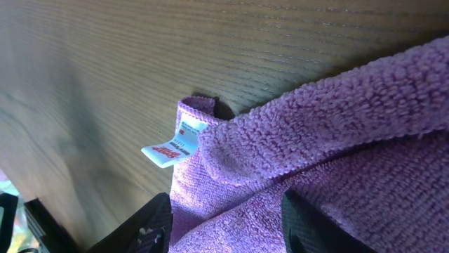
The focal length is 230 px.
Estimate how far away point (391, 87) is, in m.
0.07
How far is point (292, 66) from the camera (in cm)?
10.6
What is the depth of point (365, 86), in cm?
7.5
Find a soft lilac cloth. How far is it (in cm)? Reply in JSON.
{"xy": [303, 146], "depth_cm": 9.0}
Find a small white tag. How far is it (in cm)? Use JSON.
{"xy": [169, 153], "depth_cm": 12.9}
